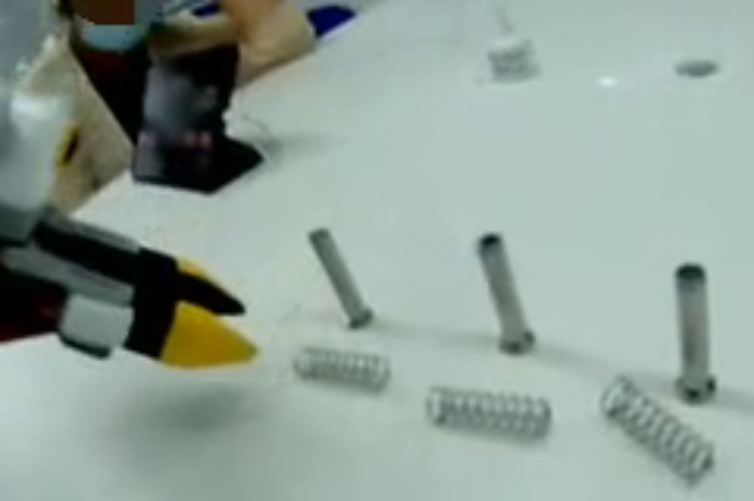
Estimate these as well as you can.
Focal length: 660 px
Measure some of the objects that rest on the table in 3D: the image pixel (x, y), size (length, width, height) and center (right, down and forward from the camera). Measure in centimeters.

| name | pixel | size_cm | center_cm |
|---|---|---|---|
| metal pin | [696, 383] | [1.2, 1.2, 5.5] | [11.6, 3.1, 22.0] |

